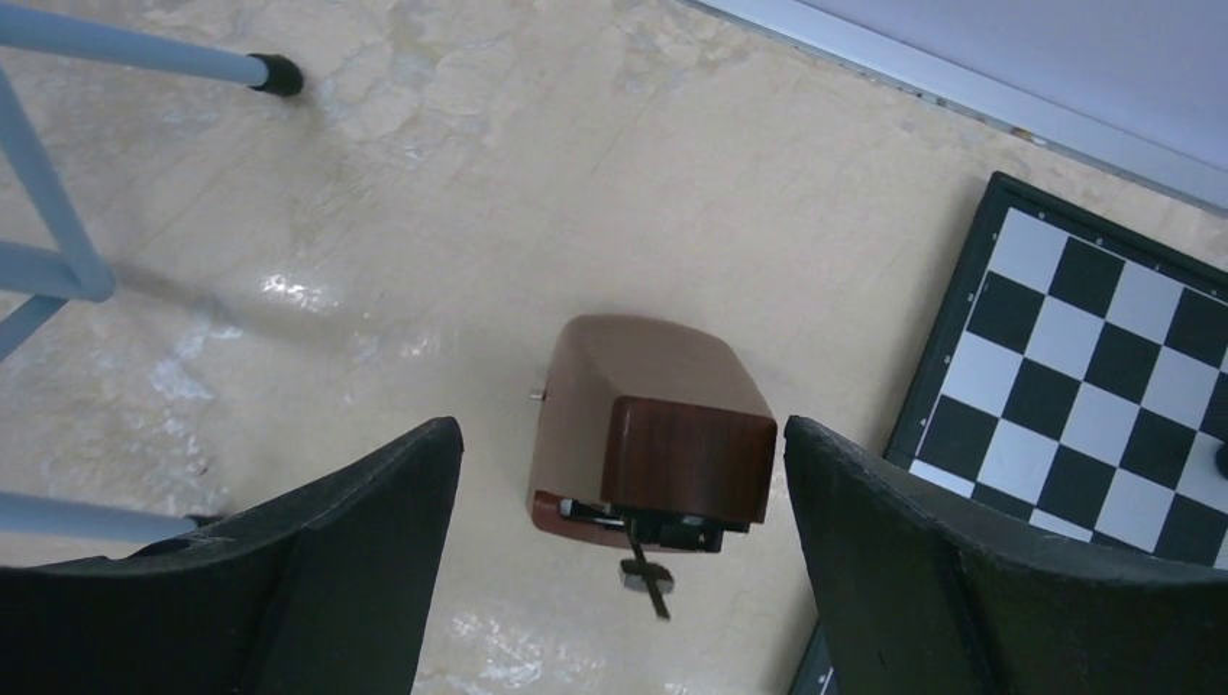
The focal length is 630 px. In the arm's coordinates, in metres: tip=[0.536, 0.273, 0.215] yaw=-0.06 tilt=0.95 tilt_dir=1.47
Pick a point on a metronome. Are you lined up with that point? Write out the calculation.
Metronome: at (653, 435)
Spot straight below the gripper: (617, 467)
Error right in the image ~ 0.008 m
Error up in the image ~ 0.007 m
Image right, in the arm's axes = (cos(yaw), sin(yaw)) = (cos(-0.06), sin(-0.06)) = (0.998, -0.060)
Image up, in the arm's axes = (-sin(yaw), cos(yaw)) = (0.060, 0.998)
Move = error right * image right + error up * image up = 0.008 * (0.998, -0.060) + 0.007 * (0.060, 0.998) = (0.008, 0.007) m
Target = tip + move = (0.536, 0.273) + (0.008, 0.007) = (0.544, 0.280) m
Length of the move = sqrt(0.008**2 + 0.007**2) = 0.011 m
Lined up (within 0.02 m)? 0.011 < 0.02, so yes
